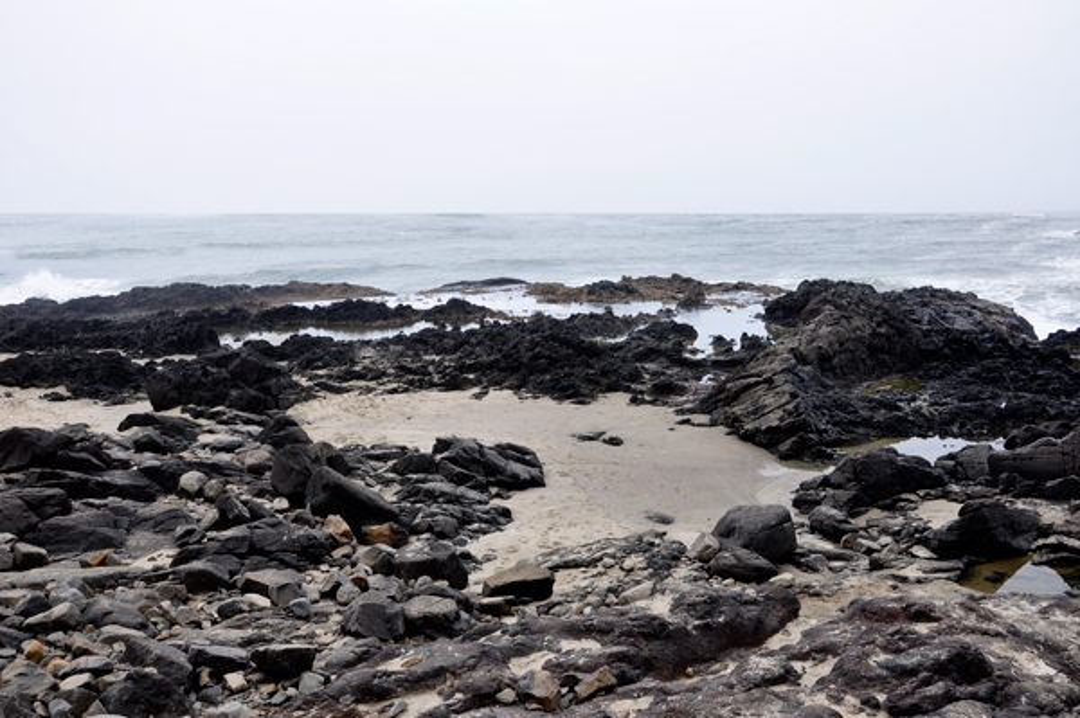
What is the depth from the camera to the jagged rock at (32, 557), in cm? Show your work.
Edges: (12, 556), (48, 556)
Physical size across the line of sight ~ 31.6 cm
Apparent size = 48 - 12 = 36 px
Focal length ~ 700 px
Distance from the camera = focal length * physical size / apparent size = 700 * 31.6 / 36 = 614.4 cm
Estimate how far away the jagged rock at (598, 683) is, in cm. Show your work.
Edges: (574, 693), (614, 675)
Physical size across the line of sight ~ 27.0 cm
Apparent size = sqrt((614 - 574)**2 + (693 - 675)**2) = 44 px
Distance from the camera = focal length * physical size / apparent size = 700 * 27.0 / 44 = 429.5 cm
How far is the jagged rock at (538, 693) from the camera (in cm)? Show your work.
Edges: (516, 690), (561, 690)
Physical size across the line of sight ~ 26.6 cm
Apparent size = 561 - 516 = 45 px
Distance from the camera = focal length * physical size / apparent size = 700 * 26.6 / 45 = 413.8 cm
